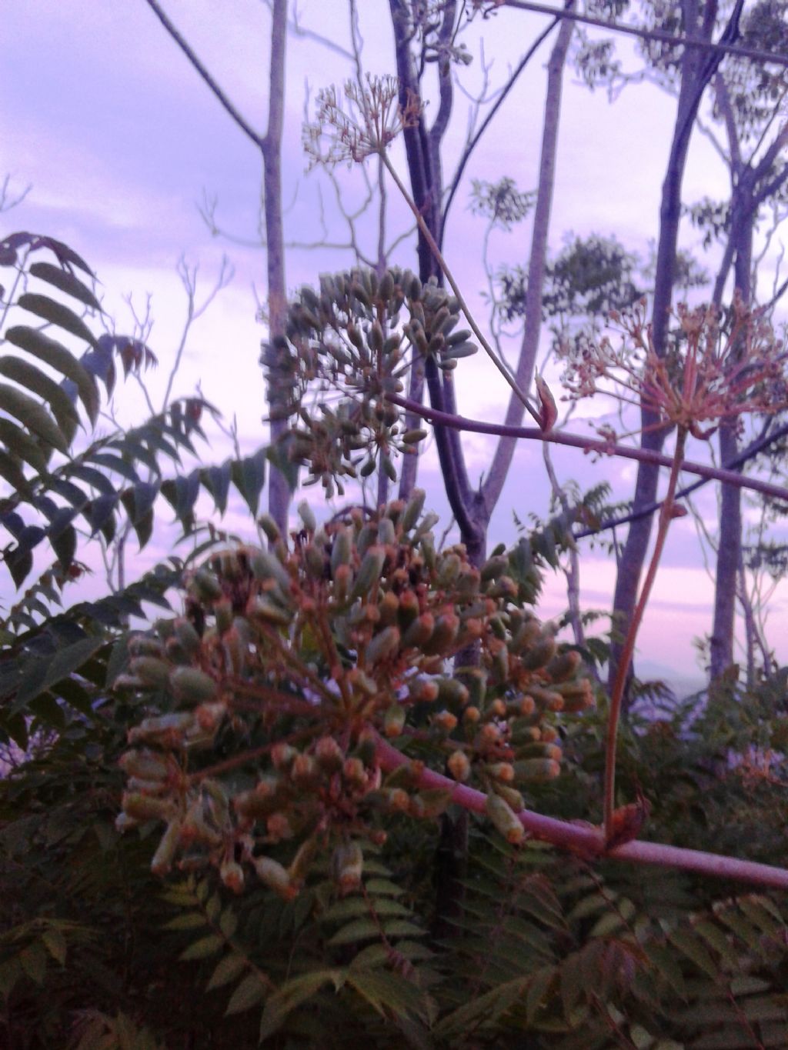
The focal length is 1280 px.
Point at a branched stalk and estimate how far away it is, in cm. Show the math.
Position in the image: (632, 635)
Opposite edges: (607, 839), (680, 426)
Size in pixels = √((680 − 607)² + (839 − 426)²) = 419 px
True size ≈ 7.8 cm
Distance = focal length × true size / size in pixels = 1280 × 7.8 / 419 = 23.8 cm
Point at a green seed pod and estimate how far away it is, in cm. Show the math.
Position in the image: (160, 728)
Opposite edges: (128, 737), (192, 719)
Size in pixels = √((192 − 128)² + (737 − 719)²) = 66 px
True size ≈ 1.3 cm
Distance = focal length × true size / size in pixels = 1280 × 1.3 / 66 = 25.2 cm
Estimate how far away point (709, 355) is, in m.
0.295
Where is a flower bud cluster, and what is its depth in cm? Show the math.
Position in the image: (338, 693)
Opposite edges: (128, 777), (536, 621)
Size in pixels = √((536 − 128)² + (777 − 621)²) = 437 px
True size ≈ 8.7 cm
Distance = focal length × true size / size in pixels = 1280 × 8.7 / 437 = 25.5 cm
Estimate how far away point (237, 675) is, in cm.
25.0
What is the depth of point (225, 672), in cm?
25.1
